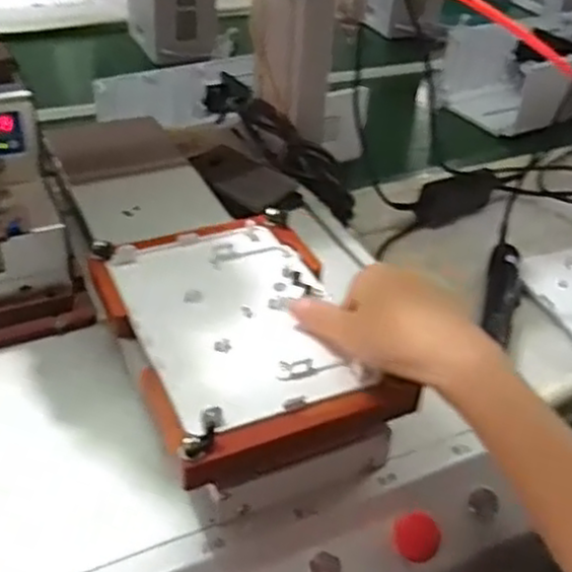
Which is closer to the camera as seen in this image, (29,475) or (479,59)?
(29,475)

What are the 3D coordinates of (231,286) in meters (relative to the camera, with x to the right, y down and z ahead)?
(-0.039, 0.000, 0.523)

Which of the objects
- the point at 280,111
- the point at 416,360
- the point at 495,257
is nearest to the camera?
the point at 416,360

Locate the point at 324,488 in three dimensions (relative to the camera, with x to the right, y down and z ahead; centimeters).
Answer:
(2.4, 12.6, 46.0)

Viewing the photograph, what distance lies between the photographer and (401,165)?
1.424 metres

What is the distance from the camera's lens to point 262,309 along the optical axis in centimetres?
50.7

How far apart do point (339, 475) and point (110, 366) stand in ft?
0.603

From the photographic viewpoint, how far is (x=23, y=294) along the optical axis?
0.558 meters

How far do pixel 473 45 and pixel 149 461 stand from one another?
44.59 inches

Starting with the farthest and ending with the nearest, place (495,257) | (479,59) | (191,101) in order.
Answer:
(479,59), (191,101), (495,257)

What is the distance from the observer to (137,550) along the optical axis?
1.412 feet

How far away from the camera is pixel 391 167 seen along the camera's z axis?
4.694 ft

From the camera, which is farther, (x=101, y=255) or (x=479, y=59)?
(x=479, y=59)

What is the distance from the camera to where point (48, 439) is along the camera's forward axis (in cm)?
48.5

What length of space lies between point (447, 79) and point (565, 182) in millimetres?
411

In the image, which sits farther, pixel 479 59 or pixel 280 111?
pixel 479 59

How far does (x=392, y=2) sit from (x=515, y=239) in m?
0.786

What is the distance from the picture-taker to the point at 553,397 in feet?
2.503

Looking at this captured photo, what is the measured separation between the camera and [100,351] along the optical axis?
0.545m

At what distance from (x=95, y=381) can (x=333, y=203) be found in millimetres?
338

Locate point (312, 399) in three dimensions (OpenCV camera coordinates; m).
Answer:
(0.016, 0.067, 0.438)

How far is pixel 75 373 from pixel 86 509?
0.381 ft

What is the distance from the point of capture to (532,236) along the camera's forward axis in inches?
40.25
